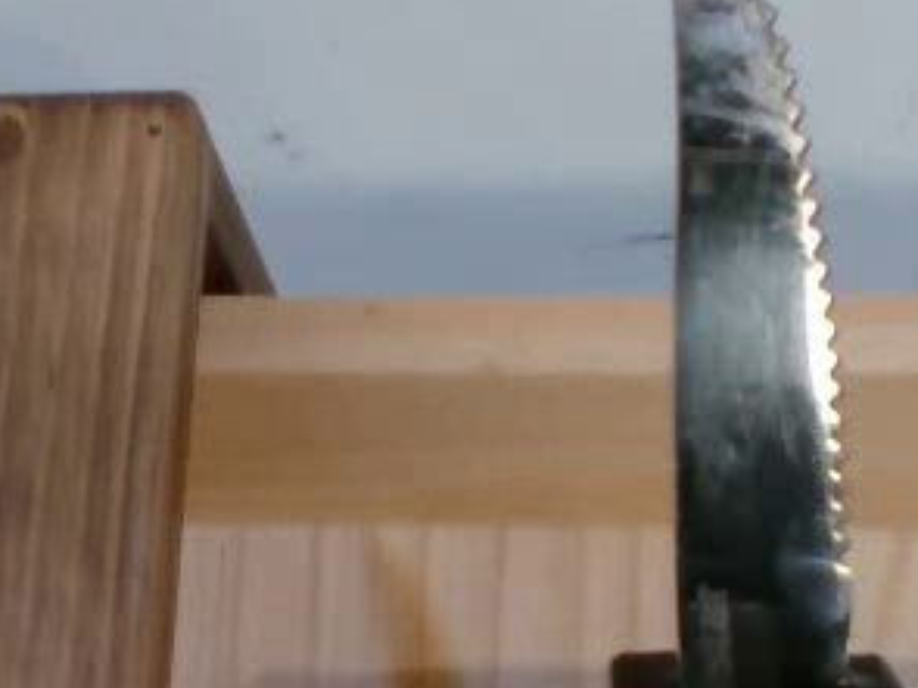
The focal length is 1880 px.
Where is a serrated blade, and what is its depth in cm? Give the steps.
Position in the image: (763, 580)
Edge pixels: (675, 360), (830, 358)
Span in pixels = √((830 - 675)² + (360 - 358)²) = 155 px
Physical span ≈ 1.4 cm
Depth = focal length · physical span / span in pixels = 1880 · 1.4 / 155 = 17.0 cm
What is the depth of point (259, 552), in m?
0.411
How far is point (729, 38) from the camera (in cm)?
17.5
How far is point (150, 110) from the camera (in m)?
0.326
